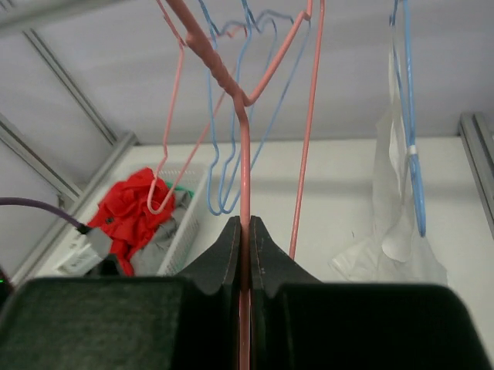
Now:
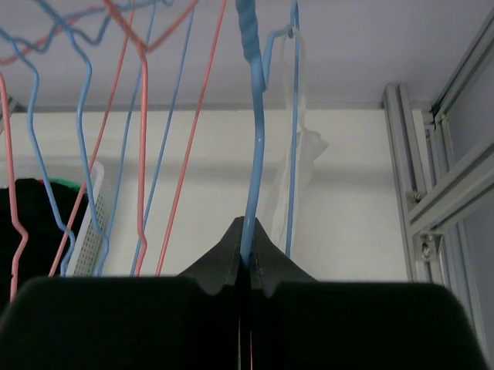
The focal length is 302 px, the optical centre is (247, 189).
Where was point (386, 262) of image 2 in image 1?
[479, 266]
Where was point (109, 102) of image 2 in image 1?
[210, 136]
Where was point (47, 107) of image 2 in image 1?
[159, 142]
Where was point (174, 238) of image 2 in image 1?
hidden
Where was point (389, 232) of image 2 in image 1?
[479, 239]
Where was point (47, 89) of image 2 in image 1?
[163, 127]
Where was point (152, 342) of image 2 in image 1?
on the gripper
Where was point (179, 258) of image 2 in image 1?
hidden
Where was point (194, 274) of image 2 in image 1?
on the gripper
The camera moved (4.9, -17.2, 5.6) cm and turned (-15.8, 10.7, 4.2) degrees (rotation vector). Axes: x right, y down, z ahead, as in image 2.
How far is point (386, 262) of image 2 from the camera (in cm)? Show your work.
Same point in image 1: (479, 266)
Lens distortion: small
Without the rotation = (479, 266) rotated by (15.8, -10.7, -4.2) degrees = (397, 164)
Shift in y = 164 − 262 = -98 px
Pixels from centre = 164 − 189 = -25 px
Depth = (focal length × move down − pixels from centre × move ahead) / shift = (302 × (-17.2) − (-25) × 5.6) / (-98) = (-5194.4 − (-140)) / (-98) = -5054.4 / (-98) = 51.6 cm
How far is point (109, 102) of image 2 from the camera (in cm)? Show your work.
Same point in image 1: (210, 136)
Lens distortion: small
Without the rotation = (210, 136) rotated by (15.8, -10.7, -4.2) degrees = (136, 44)
Shift in y = 44 − 102 = -58 px
Pixels from centre = 44 − 189 = -145 px
Depth = (focal length × move down − pixels from centre × move ahead) / shift = (302 × (-17.2) − (-145) × 5.6) / (-58) = (-5194.4 − (-812)) / (-58) = -4382.4 / (-58) = 75.6 cm
